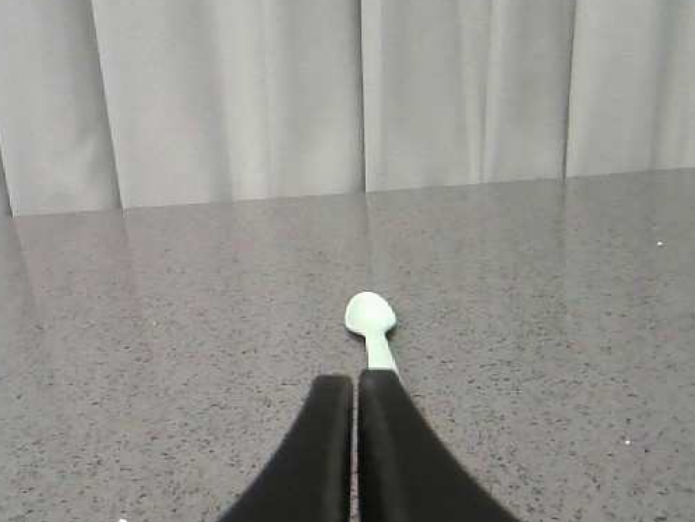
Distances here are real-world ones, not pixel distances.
Query: What's the length of the vector from pixel 362,451 to pixel 64,346?
Result: Approx. 39.8 centimeters
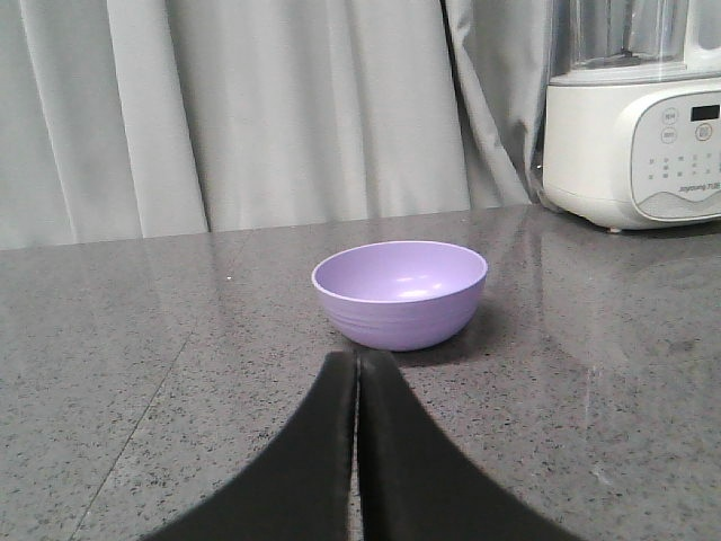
Query: What's the length of the vector from pixel 130,92 to pixel 49,198?
Result: Approx. 20.1 centimeters
